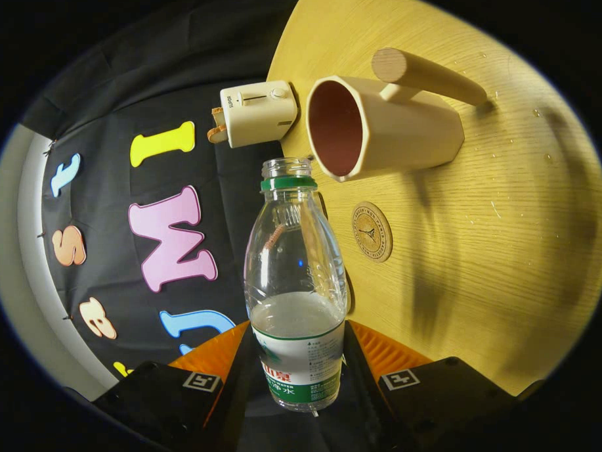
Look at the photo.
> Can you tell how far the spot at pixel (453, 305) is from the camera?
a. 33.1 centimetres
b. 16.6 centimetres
b.
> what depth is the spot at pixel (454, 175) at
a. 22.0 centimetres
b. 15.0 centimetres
b.
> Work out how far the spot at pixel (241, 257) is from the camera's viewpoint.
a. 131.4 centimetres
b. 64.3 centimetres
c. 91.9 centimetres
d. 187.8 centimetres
b.
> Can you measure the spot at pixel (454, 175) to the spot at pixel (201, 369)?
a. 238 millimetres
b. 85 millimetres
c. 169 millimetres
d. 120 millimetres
a.
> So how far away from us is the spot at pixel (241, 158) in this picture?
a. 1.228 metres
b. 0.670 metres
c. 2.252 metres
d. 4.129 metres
b.
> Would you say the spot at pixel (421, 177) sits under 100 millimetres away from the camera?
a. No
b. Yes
a.
